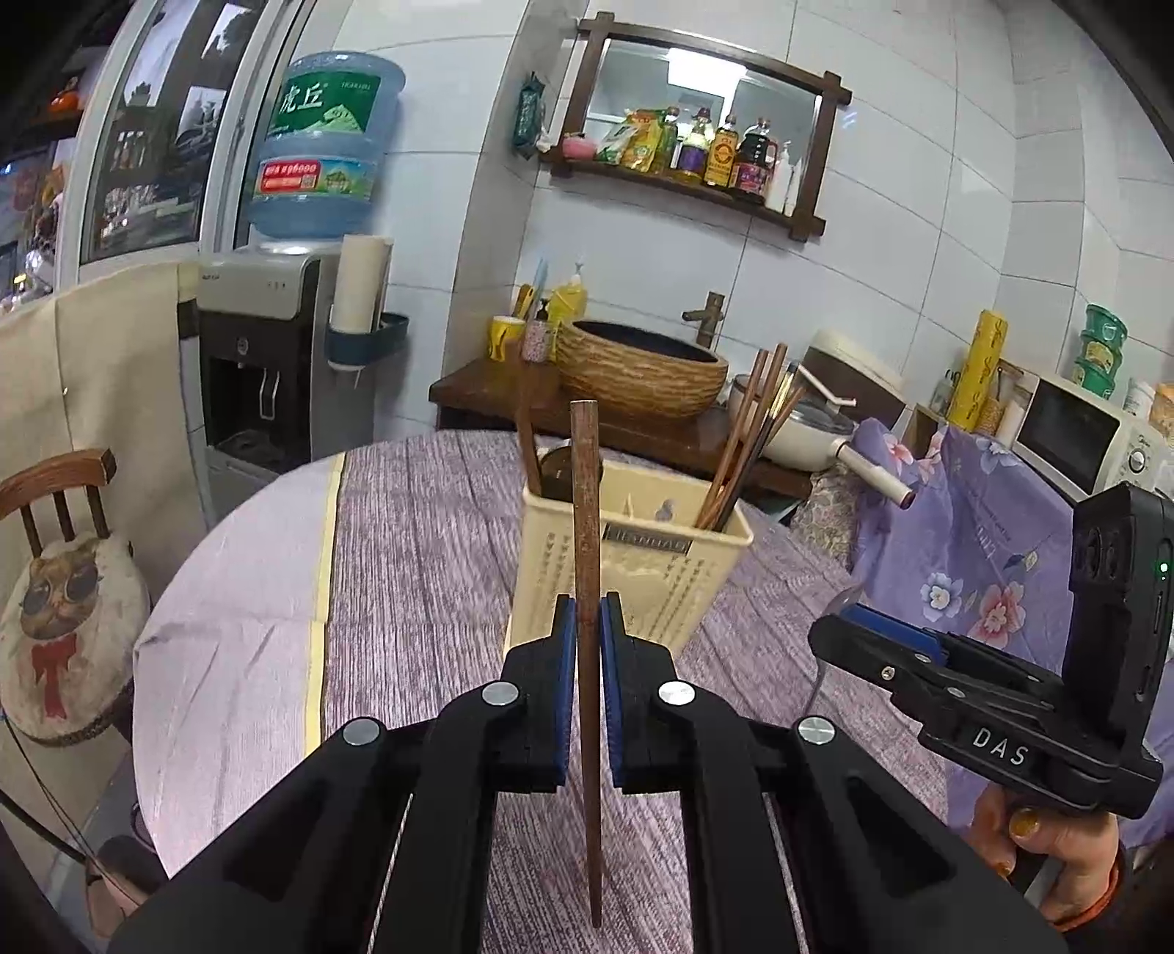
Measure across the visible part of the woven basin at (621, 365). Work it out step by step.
Real span ≈ 34.2 cm
Opposite edges: (557, 349), (717, 393)
Apparent span = √((717 - 557)² + (393 - 349)²) = 166 px
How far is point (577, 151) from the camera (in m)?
0.894
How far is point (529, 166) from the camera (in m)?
0.924
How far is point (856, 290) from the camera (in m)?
1.026
